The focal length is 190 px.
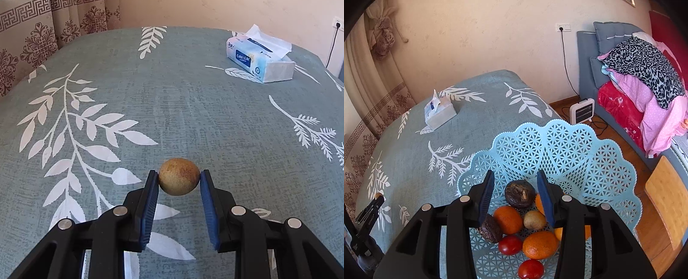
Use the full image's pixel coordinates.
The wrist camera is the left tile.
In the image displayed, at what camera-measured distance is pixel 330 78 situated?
1.094 feet

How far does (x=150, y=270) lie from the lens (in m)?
0.11

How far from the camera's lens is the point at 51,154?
18.2cm

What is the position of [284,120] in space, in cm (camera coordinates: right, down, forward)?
(15.6, -2.4, 22.6)

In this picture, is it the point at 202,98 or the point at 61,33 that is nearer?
the point at 202,98

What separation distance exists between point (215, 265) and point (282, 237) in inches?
2.96

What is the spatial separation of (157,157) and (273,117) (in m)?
0.17

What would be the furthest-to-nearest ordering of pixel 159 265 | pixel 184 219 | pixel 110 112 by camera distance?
pixel 110 112, pixel 184 219, pixel 159 265

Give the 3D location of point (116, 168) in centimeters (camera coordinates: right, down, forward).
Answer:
(-5.4, 2.9, 17.6)

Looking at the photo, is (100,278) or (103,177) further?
(103,177)

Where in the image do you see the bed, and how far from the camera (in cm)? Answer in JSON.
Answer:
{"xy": [211, 116], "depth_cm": 23.0}

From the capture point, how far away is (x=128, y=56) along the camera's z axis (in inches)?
13.88

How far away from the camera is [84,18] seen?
0.56m

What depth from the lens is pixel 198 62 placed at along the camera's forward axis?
13.13 inches

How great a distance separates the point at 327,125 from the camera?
22.0cm

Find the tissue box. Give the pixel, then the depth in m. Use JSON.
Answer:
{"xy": [260, 61], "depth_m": 0.273}

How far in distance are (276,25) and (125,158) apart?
1209 mm

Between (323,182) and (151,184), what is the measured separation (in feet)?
0.63

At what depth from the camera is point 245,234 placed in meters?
0.06
